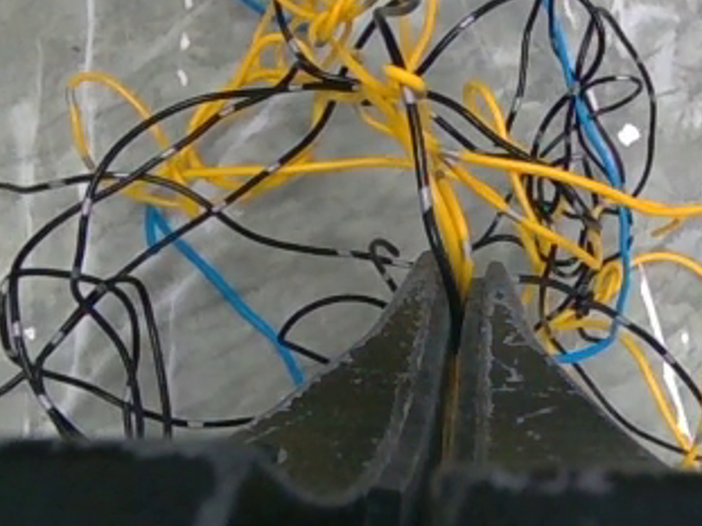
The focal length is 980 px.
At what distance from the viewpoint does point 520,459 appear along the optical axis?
0.077 meters

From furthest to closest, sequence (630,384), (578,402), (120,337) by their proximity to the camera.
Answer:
(630,384), (120,337), (578,402)

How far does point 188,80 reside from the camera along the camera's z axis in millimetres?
241

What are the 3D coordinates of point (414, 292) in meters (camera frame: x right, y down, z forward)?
(0.009, 0.004, 0.126)

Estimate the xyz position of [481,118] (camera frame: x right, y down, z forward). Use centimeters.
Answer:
(3.6, -3.9, 25.9)

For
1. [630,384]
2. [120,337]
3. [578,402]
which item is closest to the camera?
[578,402]

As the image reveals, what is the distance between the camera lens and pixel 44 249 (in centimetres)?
23.0

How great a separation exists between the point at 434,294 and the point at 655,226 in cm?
16.9

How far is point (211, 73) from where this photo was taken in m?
0.243

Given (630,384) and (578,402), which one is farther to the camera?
(630,384)

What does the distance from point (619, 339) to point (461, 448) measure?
197 millimetres

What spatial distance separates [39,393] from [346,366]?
0.142 m

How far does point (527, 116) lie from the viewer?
0.266 metres

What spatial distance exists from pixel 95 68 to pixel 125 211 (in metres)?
0.034

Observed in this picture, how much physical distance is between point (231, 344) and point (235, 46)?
2.86 inches

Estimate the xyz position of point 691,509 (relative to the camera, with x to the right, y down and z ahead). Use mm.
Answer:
(12, 8, 32)

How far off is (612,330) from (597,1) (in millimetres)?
96

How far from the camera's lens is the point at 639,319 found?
27.0 cm

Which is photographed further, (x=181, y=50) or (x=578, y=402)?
(x=181, y=50)

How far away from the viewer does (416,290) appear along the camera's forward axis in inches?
4.97

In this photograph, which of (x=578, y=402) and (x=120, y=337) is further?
(x=120, y=337)

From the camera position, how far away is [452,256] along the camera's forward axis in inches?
5.56

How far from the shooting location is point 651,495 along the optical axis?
0.033 metres
